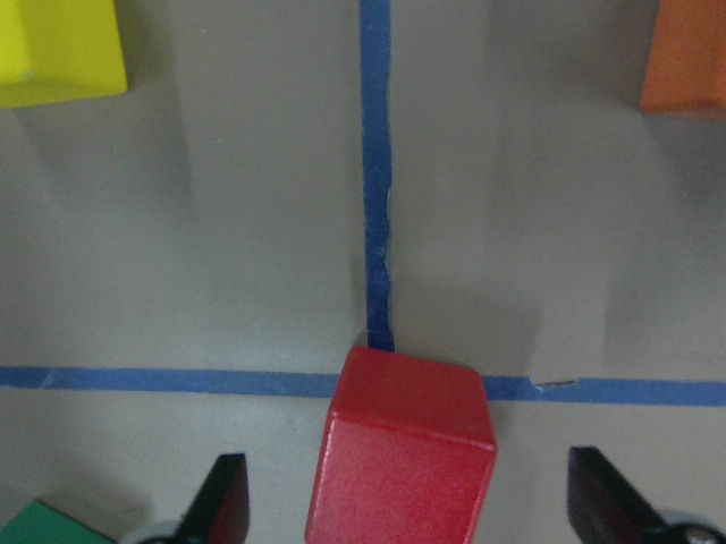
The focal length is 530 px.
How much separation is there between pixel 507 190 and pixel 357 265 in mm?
57

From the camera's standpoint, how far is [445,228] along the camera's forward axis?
7.16 inches

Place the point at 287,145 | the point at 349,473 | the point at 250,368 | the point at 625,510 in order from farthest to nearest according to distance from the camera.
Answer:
the point at 250,368
the point at 287,145
the point at 349,473
the point at 625,510

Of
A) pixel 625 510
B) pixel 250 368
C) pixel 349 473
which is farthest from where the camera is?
pixel 250 368

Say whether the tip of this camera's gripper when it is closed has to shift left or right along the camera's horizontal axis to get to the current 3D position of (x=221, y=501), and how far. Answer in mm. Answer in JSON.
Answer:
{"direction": "left", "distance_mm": 45}

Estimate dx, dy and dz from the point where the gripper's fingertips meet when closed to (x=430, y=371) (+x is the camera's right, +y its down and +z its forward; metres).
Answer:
(0.011, -0.023, 0.024)

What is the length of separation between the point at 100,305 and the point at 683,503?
0.767 feet

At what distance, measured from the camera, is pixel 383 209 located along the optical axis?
0.183 meters

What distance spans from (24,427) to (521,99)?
237mm

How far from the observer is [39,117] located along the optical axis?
19.0 cm

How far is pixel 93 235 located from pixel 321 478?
12.5 cm

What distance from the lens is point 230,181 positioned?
0.614 ft

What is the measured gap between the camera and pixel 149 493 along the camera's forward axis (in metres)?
0.224

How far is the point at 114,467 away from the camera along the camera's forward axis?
0.223 metres

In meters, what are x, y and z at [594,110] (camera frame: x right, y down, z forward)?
(0.073, -0.051, 0.167)

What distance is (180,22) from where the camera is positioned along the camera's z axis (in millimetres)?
175

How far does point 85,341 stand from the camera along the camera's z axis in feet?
0.691

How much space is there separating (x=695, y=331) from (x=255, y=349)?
157 millimetres

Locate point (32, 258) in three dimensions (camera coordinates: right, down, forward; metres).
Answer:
(-0.130, -0.005, 0.205)

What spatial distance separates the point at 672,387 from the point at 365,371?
0.108 m

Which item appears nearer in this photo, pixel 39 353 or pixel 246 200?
pixel 246 200

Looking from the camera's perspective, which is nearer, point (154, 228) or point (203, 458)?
point (154, 228)

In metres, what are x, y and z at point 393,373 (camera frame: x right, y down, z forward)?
(0.009, 0.034, 0.177)

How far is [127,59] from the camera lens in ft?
0.592

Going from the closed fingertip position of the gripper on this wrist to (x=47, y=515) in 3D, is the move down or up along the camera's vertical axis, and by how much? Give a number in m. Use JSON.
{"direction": "down", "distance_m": 0.049}

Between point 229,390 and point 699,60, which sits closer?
point 699,60

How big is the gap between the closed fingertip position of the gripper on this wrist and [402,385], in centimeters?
2.3
